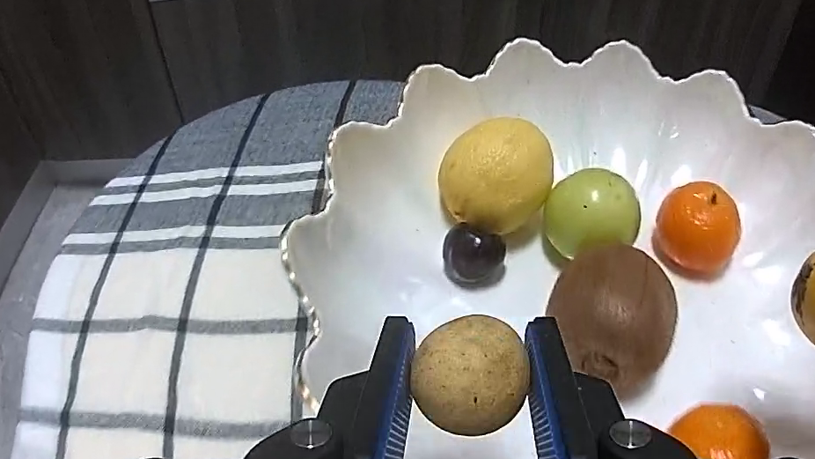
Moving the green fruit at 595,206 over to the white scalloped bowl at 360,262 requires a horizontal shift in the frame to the left.
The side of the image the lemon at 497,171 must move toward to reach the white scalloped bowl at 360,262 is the left.
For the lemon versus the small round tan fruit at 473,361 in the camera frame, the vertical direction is up.
